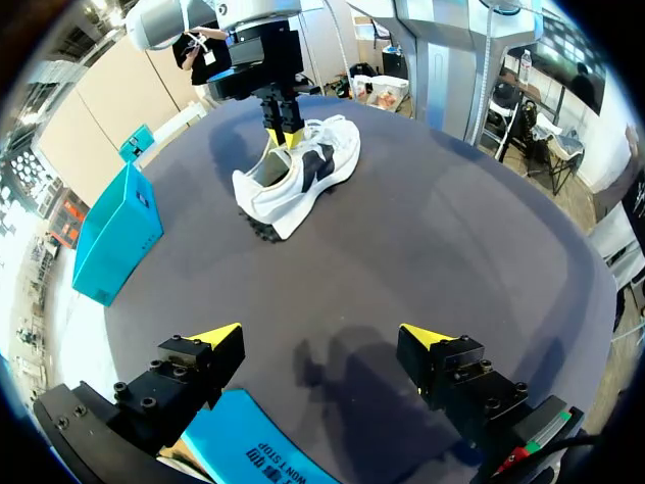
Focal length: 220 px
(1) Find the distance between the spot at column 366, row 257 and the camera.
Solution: 29.7cm
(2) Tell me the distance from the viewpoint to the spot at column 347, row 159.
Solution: 35.8cm
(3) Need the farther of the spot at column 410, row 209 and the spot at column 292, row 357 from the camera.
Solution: the spot at column 410, row 209
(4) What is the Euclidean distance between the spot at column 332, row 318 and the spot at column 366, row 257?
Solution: 9.6cm
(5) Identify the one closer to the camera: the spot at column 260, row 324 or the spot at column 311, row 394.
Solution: the spot at column 311, row 394
